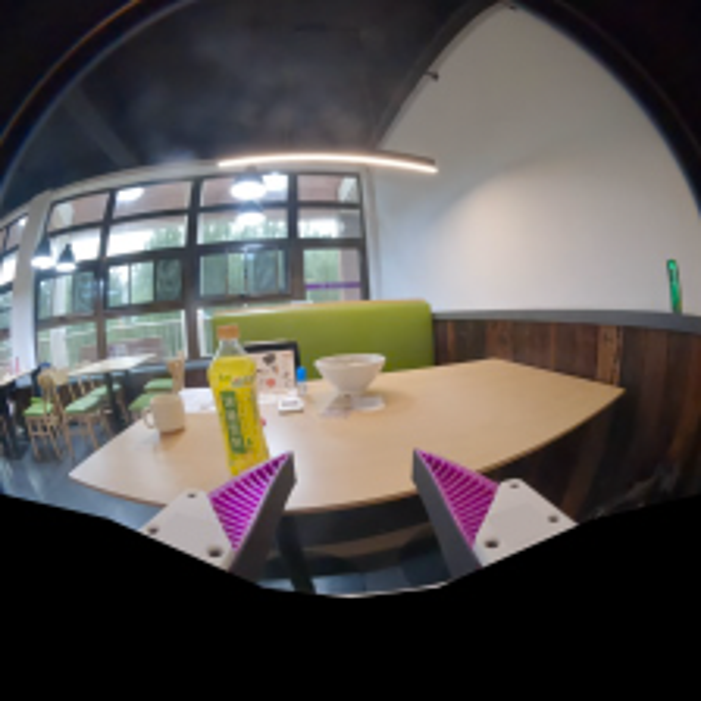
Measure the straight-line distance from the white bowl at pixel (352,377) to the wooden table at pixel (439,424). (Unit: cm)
27.9 cm
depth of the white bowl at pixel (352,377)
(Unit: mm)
718 mm
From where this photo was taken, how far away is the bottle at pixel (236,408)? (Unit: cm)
33.2 cm
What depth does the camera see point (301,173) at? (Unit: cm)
298.8 cm
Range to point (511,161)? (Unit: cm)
91.7 cm
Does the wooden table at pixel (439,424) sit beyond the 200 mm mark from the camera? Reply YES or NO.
YES
